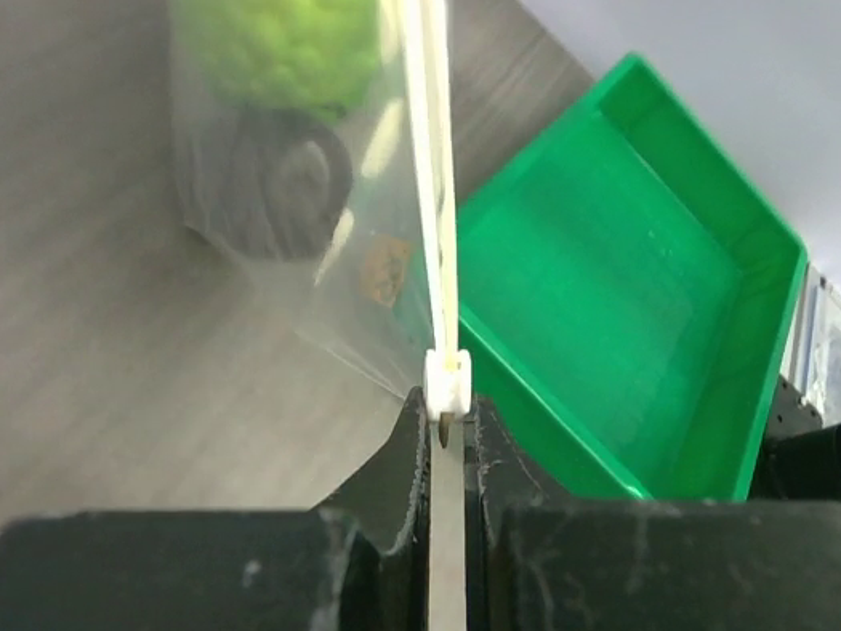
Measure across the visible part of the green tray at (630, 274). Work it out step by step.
Real size: about 24.6 cm
Edge pixels: (508, 167), (757, 453)
Size in pixels = sqrt((757 - 508)^2 + (453 - 167)^2) = 379 px
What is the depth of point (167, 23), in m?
0.367
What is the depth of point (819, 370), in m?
0.617
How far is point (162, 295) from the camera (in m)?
0.301
